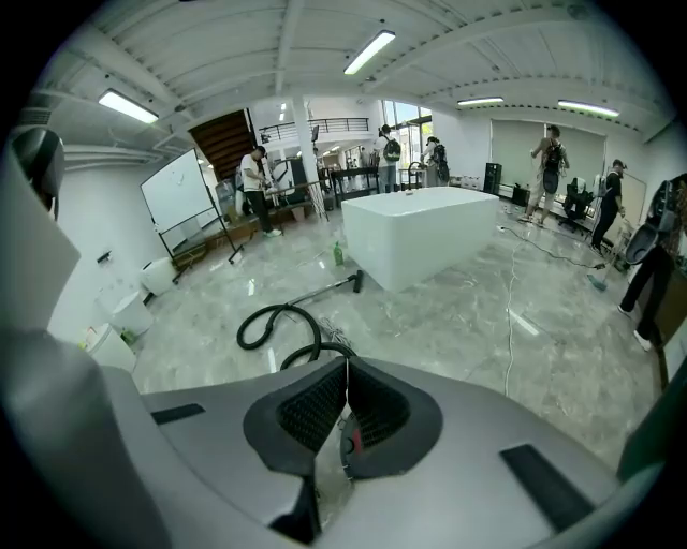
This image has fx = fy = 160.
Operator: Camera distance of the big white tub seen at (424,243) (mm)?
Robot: 1028
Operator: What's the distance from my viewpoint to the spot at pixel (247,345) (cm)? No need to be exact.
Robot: 92
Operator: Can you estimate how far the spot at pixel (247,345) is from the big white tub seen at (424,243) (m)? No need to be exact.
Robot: 1.36
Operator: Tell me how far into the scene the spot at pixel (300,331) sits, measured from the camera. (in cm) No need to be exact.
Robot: 102
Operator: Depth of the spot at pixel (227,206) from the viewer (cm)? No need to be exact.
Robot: 328
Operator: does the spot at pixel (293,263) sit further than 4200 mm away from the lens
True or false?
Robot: false
